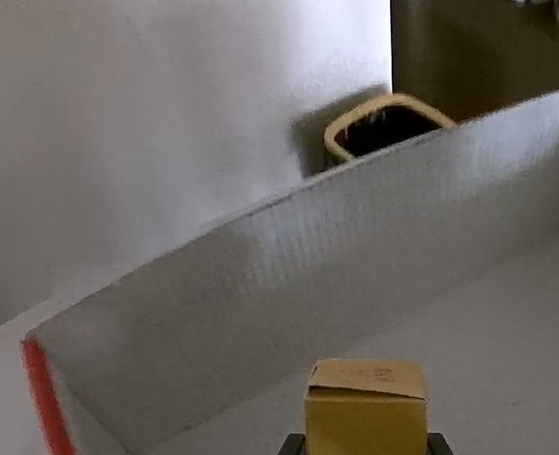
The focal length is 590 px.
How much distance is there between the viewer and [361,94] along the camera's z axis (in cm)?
121.3

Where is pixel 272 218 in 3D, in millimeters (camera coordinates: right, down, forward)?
(-3, -3, 209)

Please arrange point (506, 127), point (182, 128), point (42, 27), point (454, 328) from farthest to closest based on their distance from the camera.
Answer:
point (182, 128) → point (42, 27) → point (454, 328) → point (506, 127)

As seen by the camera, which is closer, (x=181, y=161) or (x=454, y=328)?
(x=454, y=328)

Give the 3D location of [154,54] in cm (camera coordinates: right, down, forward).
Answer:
(-21.0, -28.6, 93.0)

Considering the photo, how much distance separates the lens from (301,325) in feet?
0.83

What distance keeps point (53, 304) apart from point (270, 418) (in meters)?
0.16

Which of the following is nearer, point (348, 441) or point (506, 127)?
point (348, 441)

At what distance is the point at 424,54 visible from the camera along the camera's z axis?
1.83 m

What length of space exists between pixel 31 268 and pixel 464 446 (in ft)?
3.24

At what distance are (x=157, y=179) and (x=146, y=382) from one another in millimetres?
892

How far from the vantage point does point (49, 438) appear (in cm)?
16.1

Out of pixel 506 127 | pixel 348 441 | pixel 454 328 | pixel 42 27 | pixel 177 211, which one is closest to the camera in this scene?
pixel 348 441

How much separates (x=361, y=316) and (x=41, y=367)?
149mm

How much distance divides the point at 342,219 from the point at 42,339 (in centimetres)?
11.9

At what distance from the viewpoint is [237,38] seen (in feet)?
3.25

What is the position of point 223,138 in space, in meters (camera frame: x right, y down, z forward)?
(-0.108, -0.168, 1.110)

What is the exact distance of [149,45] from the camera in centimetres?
91.5

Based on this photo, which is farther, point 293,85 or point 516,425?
point 293,85

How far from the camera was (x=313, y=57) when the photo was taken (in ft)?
3.58

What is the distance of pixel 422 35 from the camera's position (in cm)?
192.0

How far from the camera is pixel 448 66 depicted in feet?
5.81

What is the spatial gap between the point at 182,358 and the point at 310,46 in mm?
938
